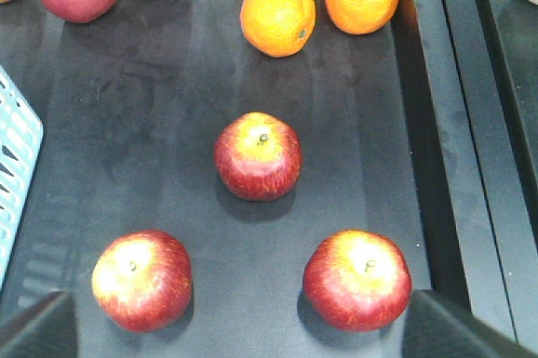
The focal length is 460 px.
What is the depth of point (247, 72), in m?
0.495
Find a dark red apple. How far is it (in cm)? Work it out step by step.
Location: (356, 273)
Edges: (307, 297), (406, 264)
Size in the image = √((406 - 307)² + (297 - 264)²) = 104 px
Real size ≈ 7.4 cm
Depth = focal length × real size / size in the image = 460 × 7.4 / 104 = 32.7 cm
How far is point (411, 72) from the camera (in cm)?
43.6
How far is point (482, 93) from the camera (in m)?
0.381
